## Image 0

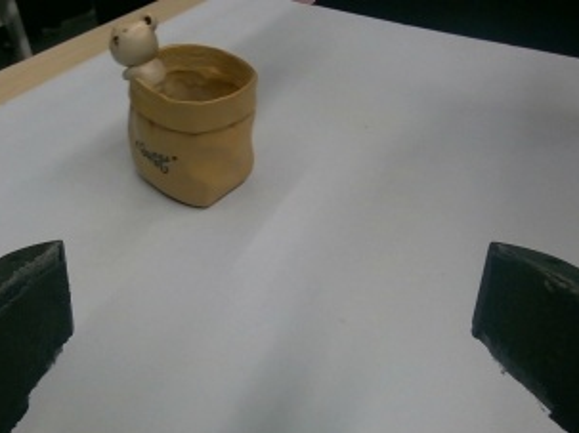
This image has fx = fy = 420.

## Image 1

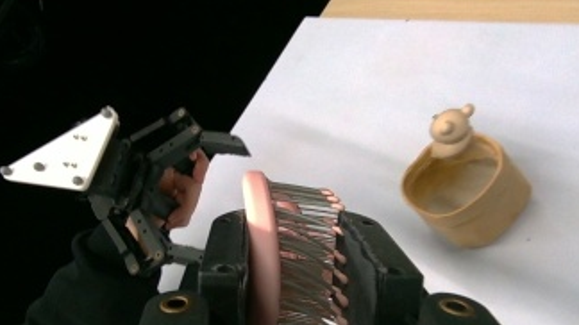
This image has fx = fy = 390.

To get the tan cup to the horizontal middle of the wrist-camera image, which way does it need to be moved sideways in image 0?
right
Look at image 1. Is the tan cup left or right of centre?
right
